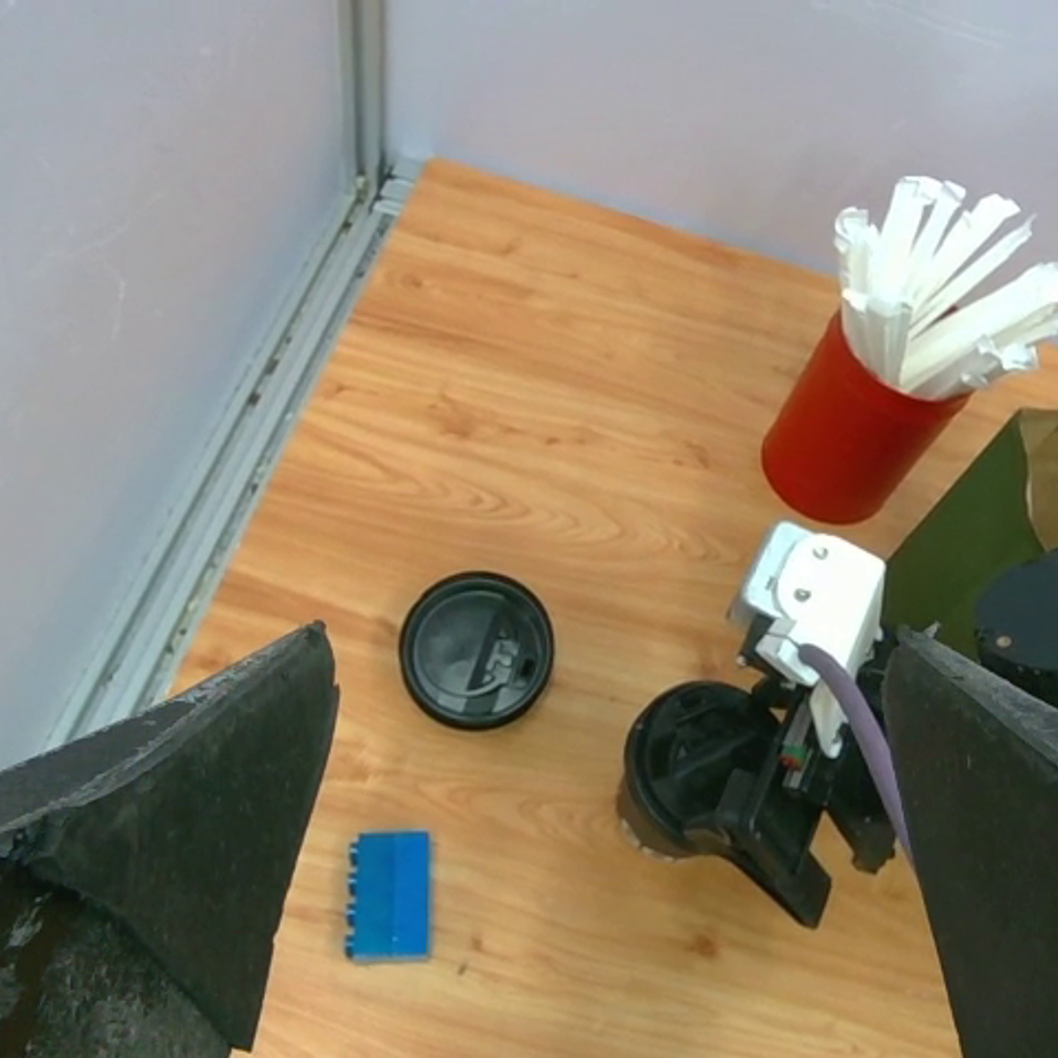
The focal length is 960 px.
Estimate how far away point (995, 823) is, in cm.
10.7
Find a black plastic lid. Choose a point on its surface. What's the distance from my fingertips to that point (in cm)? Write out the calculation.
Where the fingertips would meet: at (610, 650), depth ≈ 14.9 cm
Black plastic lid: at (474, 633), depth ≈ 58.1 cm
Forward = object depth - fingertip depth = 58.1 - 14.9 = 43.2 cm
Right of the fingertips ≈ -8.6 cm
Down from the fingertips ≈ 4.1 cm
Straight-line distance = sqrt(forward^2 + right^2 + down^2) = sqrt(43.2^2 + (-8.6)^2 + 4.1^2) = 44.2 cm
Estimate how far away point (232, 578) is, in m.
0.610
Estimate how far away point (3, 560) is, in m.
0.484
